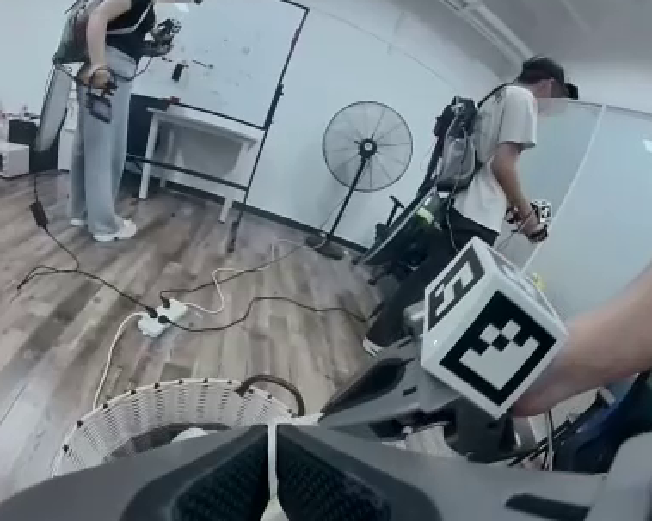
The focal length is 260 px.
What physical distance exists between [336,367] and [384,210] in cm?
221.0

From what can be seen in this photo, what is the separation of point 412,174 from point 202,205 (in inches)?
88.39

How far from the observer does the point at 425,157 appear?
2.87m

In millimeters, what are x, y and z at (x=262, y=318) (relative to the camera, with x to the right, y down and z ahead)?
(-307, 284, 1218)

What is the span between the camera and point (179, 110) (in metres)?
1.70

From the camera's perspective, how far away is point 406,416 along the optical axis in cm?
16.6

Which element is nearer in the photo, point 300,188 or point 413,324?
point 413,324

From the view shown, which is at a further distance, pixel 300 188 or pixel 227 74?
pixel 300 188

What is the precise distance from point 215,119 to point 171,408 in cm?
203.5

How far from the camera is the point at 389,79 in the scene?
246.4 centimetres

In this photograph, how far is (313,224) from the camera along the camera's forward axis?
2.92m

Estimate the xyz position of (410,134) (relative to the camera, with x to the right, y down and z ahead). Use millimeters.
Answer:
(757, -1103, 2249)

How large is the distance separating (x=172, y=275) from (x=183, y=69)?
1.38 metres

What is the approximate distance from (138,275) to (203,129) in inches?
54.34

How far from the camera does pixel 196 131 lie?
220.7 cm

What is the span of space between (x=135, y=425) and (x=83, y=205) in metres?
1.50

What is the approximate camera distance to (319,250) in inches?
99.68

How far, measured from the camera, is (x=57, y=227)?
3.410 ft

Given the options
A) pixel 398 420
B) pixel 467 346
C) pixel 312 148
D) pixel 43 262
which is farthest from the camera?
pixel 312 148

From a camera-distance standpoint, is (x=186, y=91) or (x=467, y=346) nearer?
(x=467, y=346)

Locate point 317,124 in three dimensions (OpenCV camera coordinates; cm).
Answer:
(-4.8, -133.7, 248.6)

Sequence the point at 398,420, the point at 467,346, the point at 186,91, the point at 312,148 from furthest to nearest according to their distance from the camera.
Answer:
1. the point at 312,148
2. the point at 186,91
3. the point at 398,420
4. the point at 467,346

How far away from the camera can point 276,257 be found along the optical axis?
1.95m
